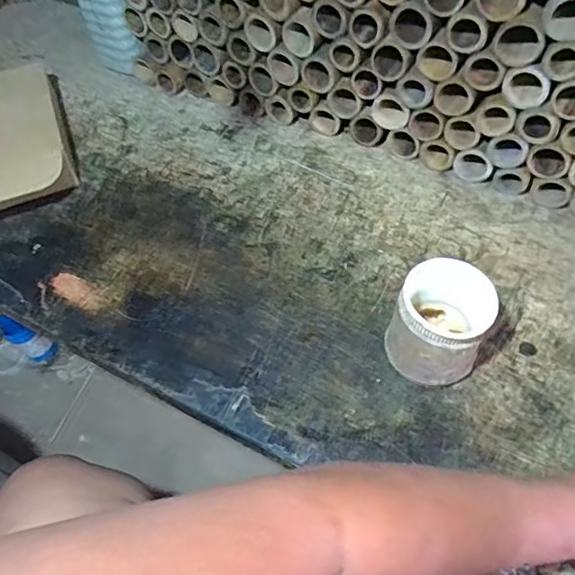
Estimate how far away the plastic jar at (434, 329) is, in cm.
57.1
